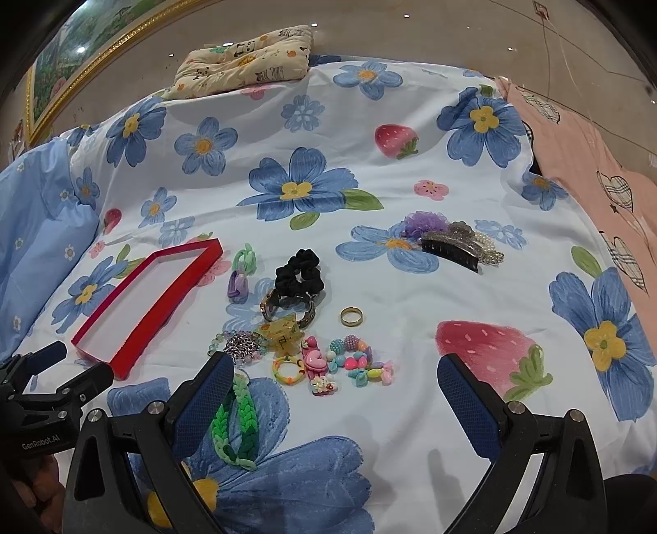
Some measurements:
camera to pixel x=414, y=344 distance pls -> about 21.7 cm
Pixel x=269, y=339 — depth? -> about 22.8 cm
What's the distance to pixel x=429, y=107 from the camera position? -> about 50.9 cm
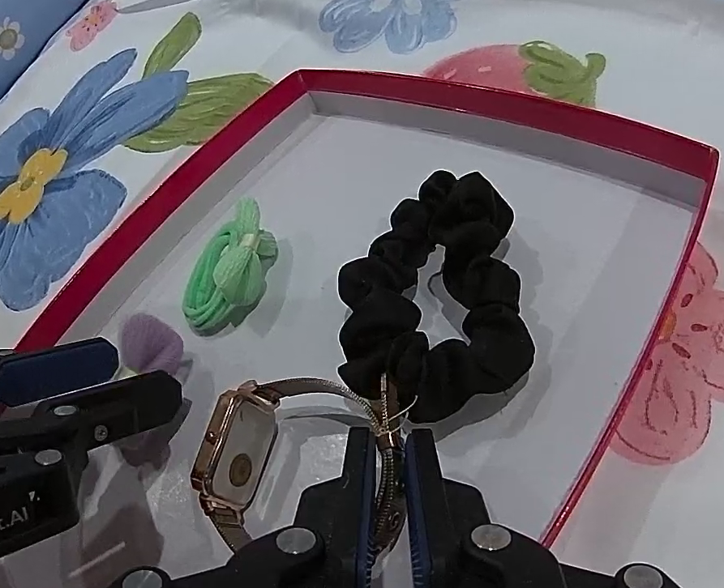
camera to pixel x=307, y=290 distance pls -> about 18.9 cm
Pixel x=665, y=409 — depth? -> about 12.0 cm
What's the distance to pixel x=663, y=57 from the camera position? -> about 18.8 cm
